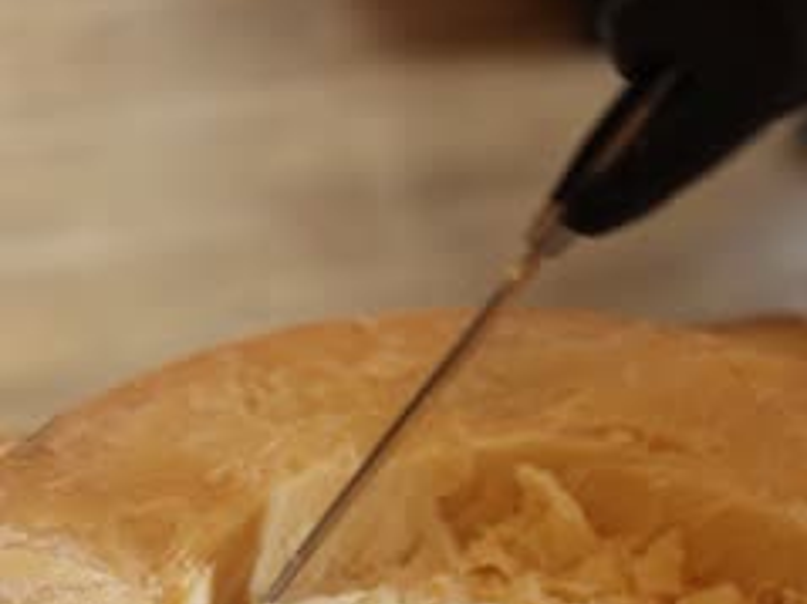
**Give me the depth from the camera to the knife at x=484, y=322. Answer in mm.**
1198 millimetres

